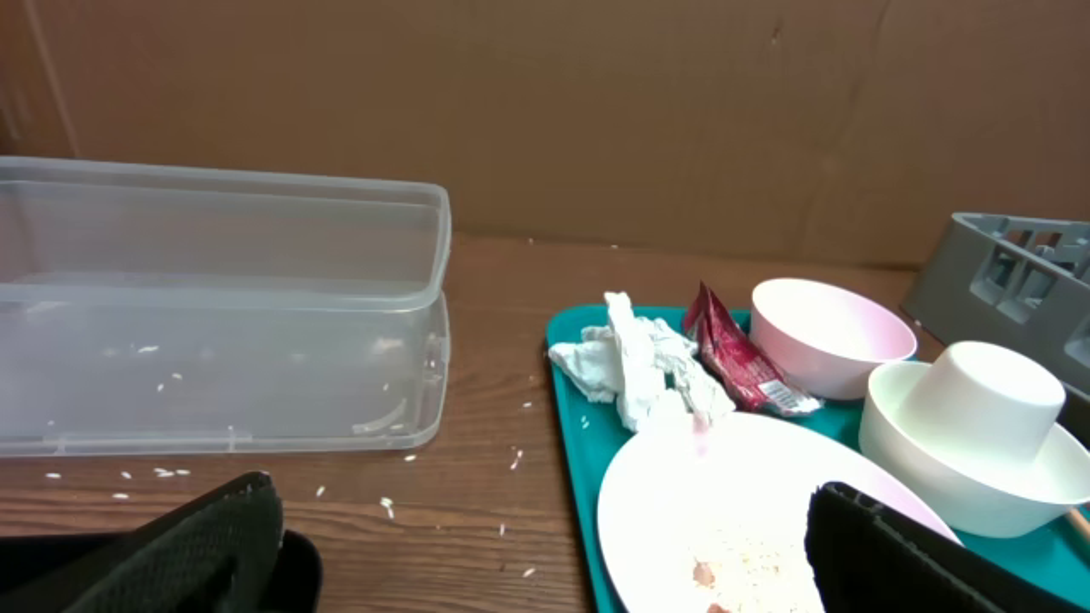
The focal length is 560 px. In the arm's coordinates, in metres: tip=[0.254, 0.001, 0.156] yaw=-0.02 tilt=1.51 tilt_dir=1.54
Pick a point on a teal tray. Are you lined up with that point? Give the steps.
Teal tray: pixel (1043, 555)
Going straight down, the gripper lands: below the picture
Gap right in the picture ≈ 0.300 m
Gap up in the picture ≈ 0.133 m
Picture right, in the arm's axes = (cos(yaw), sin(yaw)) = (cos(-0.02), sin(-0.02)) = (1.000, -0.020)
Picture up, in the arm's axes = (-sin(yaw), cos(yaw)) = (0.020, 1.000)
Move = gap right × picture right + gap up × picture up = 0.300 × (1.000, -0.020) + 0.133 × (0.020, 1.000) = (0.303, 0.127) m
Goal = tip + move = (0.254, 0.001) + (0.303, 0.127) = (0.557, 0.128) m
Distance to move = √(0.303² + 0.127²) = 0.329 m
Lined up (within 0.02 m)? 0.329 ≥ 0.02, so no
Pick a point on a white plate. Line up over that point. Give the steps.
White plate: pixel (767, 462)
Going straight down, the gripper lands: below the picture
Gap right in the picture ≈ 0.148 m
Gap up in the picture ≈ 0.170 m
Picture right, in the arm's axes = (cos(yaw), sin(yaw)) = (cos(-0.02), sin(-0.02)) = (1.000, -0.020)
Picture up, in the arm's axes = (-sin(yaw), cos(yaw)) = (0.020, 1.000)
Move = gap right × picture right + gap up × picture up = 0.148 × (1.000, -0.020) + 0.170 × (0.020, 1.000) = (0.151, 0.167) m
Goal = tip + move = (0.254, 0.001) + (0.151, 0.167) = (0.405, 0.168) m
Distance to move = √(0.151² + 0.167²) = 0.225 m
Lined up to begin with (within 0.02 m)? 0.225 ≥ 0.02, so no
